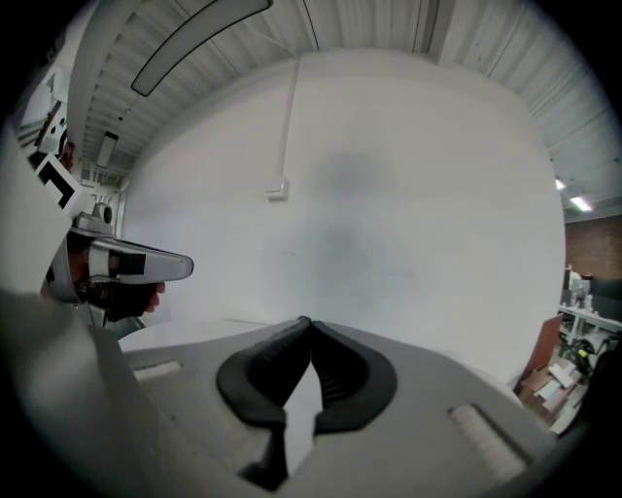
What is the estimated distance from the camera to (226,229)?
0.651 m

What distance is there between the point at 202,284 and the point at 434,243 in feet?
3.648

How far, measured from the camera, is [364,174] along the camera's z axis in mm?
508

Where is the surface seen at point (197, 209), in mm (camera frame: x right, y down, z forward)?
(-676, -234, 714)

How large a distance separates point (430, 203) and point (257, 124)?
0.924 meters

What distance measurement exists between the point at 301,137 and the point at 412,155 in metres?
0.480

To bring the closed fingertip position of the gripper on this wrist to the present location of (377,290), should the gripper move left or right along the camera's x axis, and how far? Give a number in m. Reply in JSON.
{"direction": "right", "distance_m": 0.239}

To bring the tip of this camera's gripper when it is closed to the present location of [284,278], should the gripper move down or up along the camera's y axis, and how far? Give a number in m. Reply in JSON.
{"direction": "down", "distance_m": 0.065}

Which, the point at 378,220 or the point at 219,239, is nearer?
the point at 378,220

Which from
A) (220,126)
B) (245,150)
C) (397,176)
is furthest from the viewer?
(220,126)

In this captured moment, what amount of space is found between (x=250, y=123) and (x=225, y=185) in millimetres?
397

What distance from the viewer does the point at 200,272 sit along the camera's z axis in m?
0.698

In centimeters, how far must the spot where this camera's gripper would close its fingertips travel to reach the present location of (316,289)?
45.0

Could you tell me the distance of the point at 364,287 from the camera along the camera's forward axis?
0.504 metres

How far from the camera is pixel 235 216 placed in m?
0.638

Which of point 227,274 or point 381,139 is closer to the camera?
point 381,139

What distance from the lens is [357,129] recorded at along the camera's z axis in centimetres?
51.2

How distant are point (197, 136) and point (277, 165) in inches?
34.31

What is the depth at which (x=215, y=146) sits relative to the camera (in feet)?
2.299

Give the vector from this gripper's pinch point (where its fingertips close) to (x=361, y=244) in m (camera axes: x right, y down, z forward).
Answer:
(0.179, -0.071, 0.404)

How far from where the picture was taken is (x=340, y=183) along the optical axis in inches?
20.81

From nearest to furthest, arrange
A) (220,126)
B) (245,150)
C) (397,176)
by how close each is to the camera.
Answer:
(397,176), (245,150), (220,126)

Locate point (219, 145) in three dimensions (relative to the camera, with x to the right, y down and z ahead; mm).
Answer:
(-573, -635, 692)

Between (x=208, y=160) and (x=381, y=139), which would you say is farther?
(x=208, y=160)

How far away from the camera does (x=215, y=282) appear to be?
668mm

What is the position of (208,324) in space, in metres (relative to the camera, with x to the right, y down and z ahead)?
(-0.443, 0.317, 0.504)

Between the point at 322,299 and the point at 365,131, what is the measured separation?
0.715m
